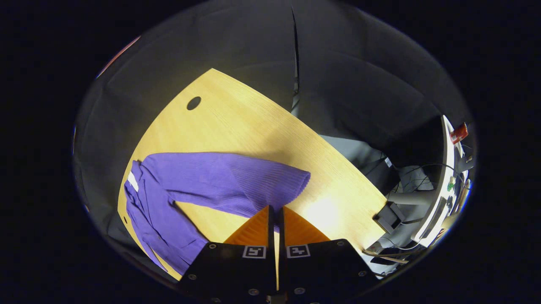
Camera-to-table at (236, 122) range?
about 29.1 cm
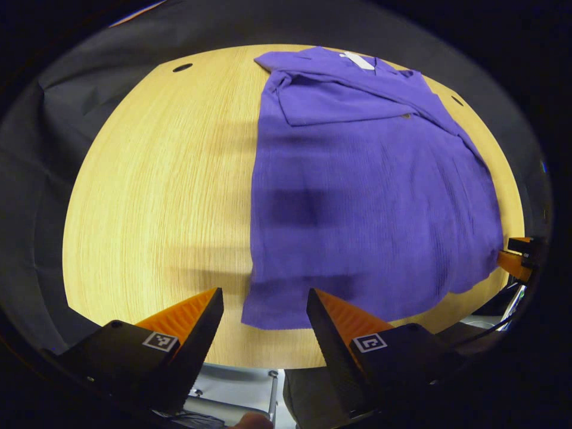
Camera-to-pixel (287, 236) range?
about 17.7 cm
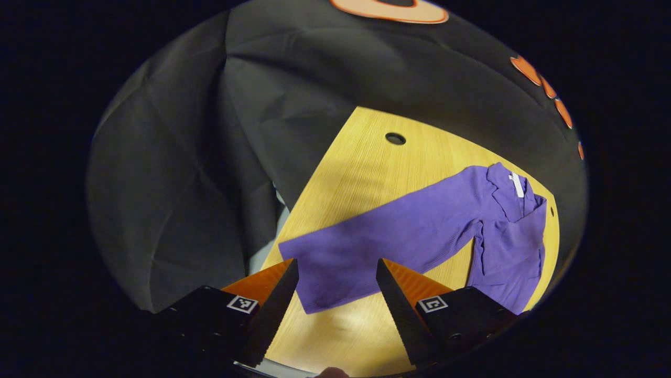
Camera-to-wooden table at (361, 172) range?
about 29.2 cm
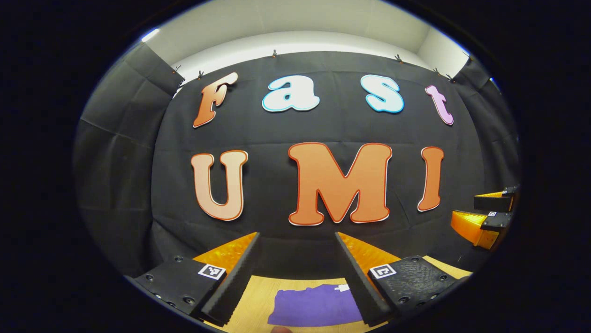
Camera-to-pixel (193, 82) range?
about 70.5 cm
